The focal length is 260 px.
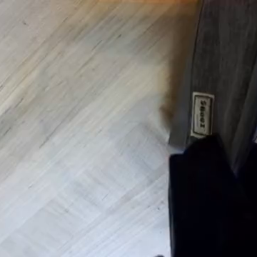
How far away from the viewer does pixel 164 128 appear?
0.826ft

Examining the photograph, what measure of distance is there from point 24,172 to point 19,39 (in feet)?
0.414

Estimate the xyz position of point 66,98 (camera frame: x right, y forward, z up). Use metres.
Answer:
(-0.057, 0.255, 0.028)

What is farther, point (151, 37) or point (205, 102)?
point (151, 37)

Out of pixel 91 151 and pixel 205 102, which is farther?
pixel 91 151

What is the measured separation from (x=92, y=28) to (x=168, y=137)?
12.2cm

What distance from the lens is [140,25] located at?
9.22 inches

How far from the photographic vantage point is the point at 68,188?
0.899 ft

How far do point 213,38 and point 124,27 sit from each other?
8.4 centimetres

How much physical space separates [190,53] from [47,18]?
0.130m

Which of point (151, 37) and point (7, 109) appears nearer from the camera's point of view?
point (151, 37)

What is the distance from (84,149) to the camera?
0.264 metres

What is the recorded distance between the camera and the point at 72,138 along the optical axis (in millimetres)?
262

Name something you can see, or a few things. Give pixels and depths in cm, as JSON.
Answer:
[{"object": "bag", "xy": [236, 64], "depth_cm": 16.8}, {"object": "small cream label", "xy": [202, 113], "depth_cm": 20.6}]

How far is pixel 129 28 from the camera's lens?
0.236 meters

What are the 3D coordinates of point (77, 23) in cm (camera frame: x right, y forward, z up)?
(-4.4, 24.0, 9.3)

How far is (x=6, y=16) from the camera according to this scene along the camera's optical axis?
0.803 ft

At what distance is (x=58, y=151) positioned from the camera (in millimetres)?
267
